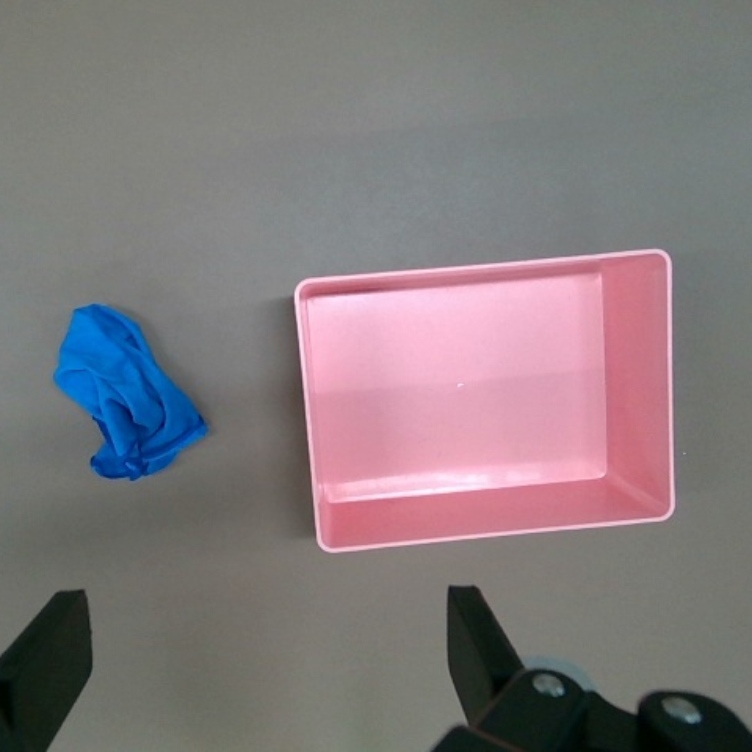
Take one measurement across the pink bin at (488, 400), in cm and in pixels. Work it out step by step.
Actual span ≈ 33.8 cm
Edges: (308, 416), (672, 385)
Span in pixels = √((672 - 308)² + (416 - 385)²) = 365 px
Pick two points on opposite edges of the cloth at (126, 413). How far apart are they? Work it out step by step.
Actual span ≈ 16.6 cm
Edges: (68, 330), (163, 466)
Span in pixels = √((163 - 68)² + (466 - 330)²) = 166 px
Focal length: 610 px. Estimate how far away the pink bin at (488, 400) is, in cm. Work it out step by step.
Depth = focal length × actual span / span in pixels = 610 × 33.8 / 365 = 56.5 cm
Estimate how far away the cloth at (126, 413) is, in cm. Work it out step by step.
Depth = focal length × actual span / span in pixels = 610 × 16.6 / 166 = 61.0 cm
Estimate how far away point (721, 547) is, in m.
0.648
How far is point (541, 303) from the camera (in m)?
0.609
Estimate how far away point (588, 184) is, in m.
0.598
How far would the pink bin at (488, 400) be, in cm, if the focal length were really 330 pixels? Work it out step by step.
Depth = focal length × actual span / span in pixels = 330 × 33.8 / 365 = 30.6 cm
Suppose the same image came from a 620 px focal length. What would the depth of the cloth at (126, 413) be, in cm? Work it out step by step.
Depth = focal length × actual span / span in pixels = 620 × 16.6 / 166 = 62.0 cm
